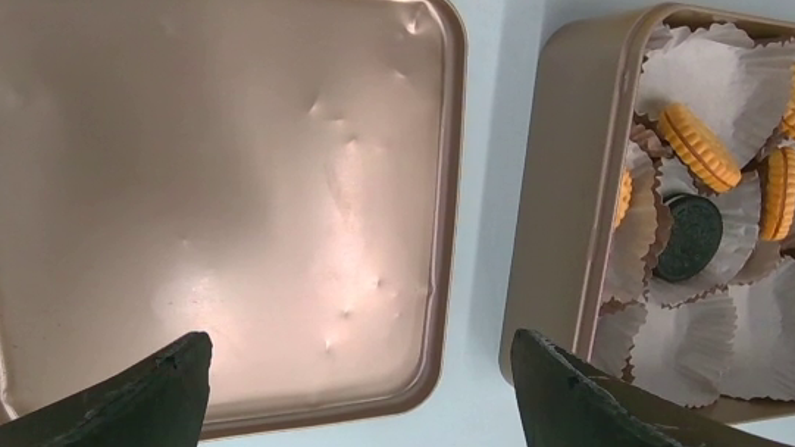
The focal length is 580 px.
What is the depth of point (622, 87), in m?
0.215
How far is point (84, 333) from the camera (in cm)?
22.3
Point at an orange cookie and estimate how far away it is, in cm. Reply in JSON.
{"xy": [692, 141], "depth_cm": 25.5}
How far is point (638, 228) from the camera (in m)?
0.275
